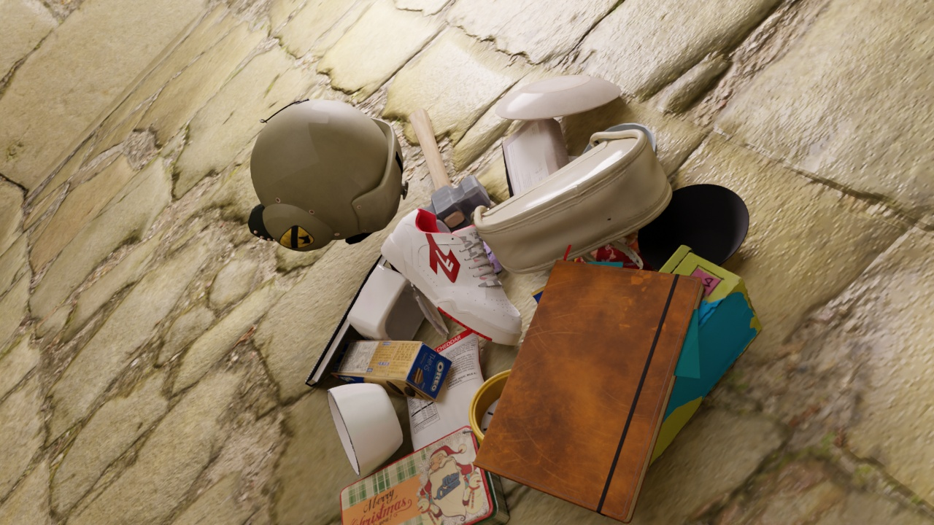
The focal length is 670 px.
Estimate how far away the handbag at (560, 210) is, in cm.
81.7
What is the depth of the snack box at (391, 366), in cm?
89.4
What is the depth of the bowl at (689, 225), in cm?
77.5
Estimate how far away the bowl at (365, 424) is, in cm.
84.6
